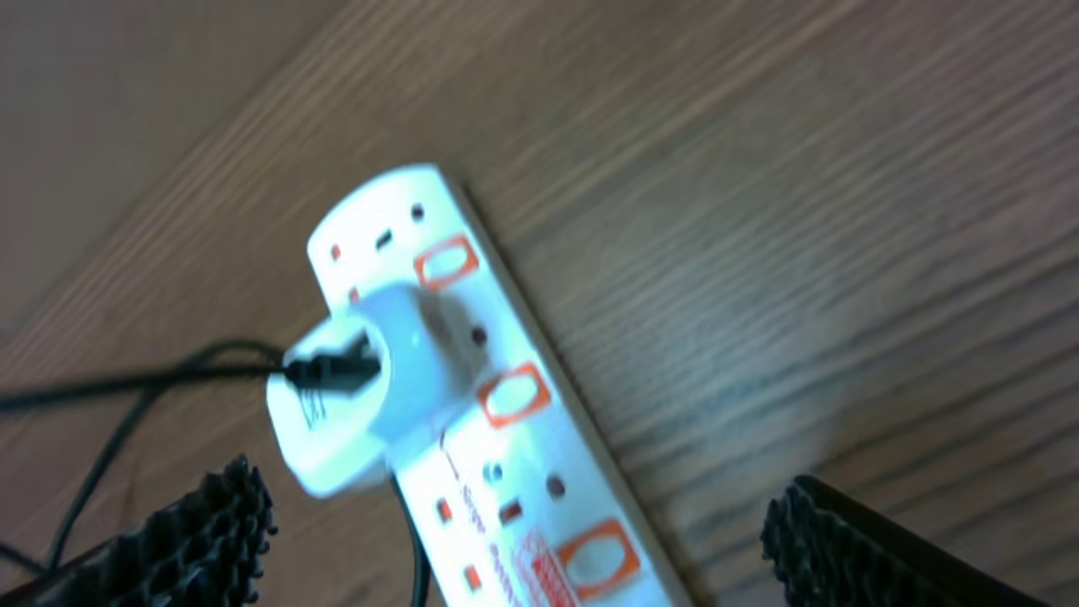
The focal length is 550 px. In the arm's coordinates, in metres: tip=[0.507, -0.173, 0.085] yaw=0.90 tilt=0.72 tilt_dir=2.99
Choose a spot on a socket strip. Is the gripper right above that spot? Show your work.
Socket strip: pixel (533, 530)
Where the gripper would land: (650, 453)
Gap right in the image ≈ -0.031 m
Gap up in the image ≈ -0.022 m
Image right, in the arm's axes = (cos(yaw), sin(yaw)) = (cos(0.90), sin(0.90)) = (0.622, 0.783)
Image up, in the arm's axes = (-sin(yaw), cos(yaw)) = (-0.783, 0.622)
Move = gap right × image right + gap up × image up = -0.031 × (0.622, 0.783) + (-0.022) × (-0.783, 0.622) = (-0.002, -0.038) m
Target = tip + move = (0.507, -0.173) + (-0.002, -0.038) = (0.505, -0.211) m
Distance to move = √((-0.002)² + (-0.038)²) = 0.038 m
Lined up (within 0.02 m)? 0.038 ≥ 0.02, so no
